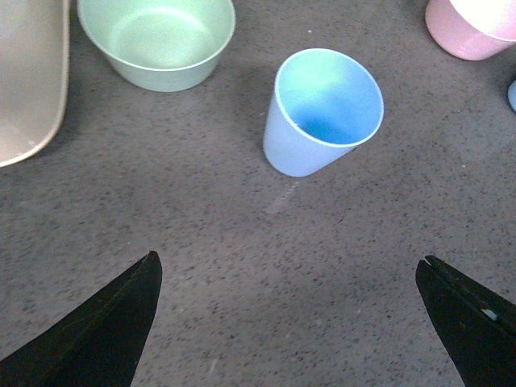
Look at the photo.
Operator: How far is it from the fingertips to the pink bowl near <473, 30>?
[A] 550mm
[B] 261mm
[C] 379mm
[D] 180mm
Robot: C
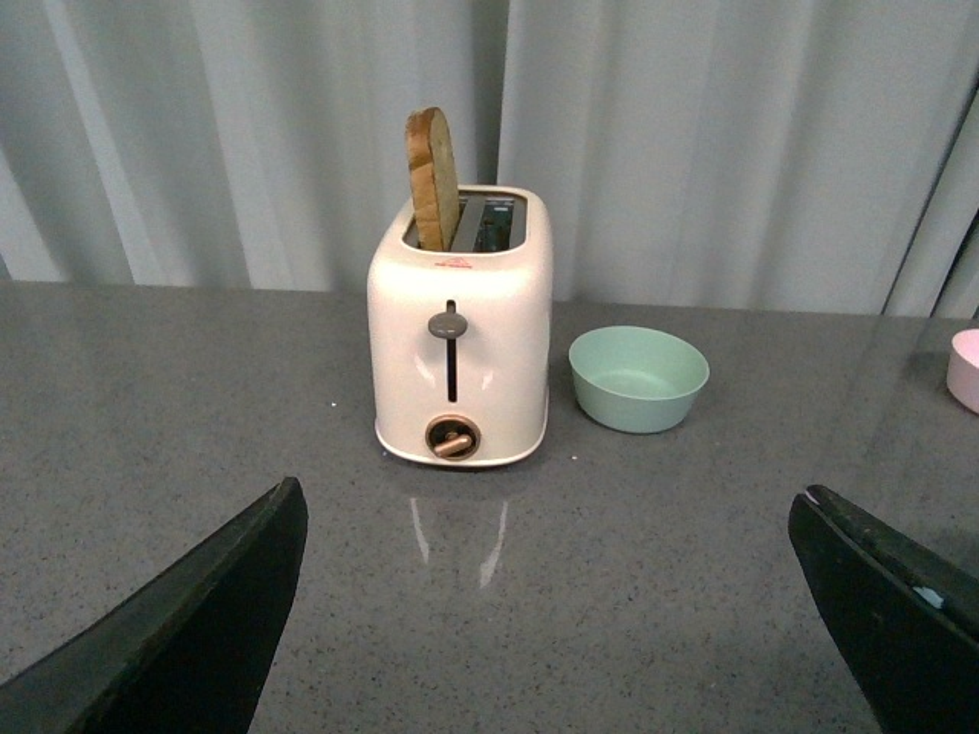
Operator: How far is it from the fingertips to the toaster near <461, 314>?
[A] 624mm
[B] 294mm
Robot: B
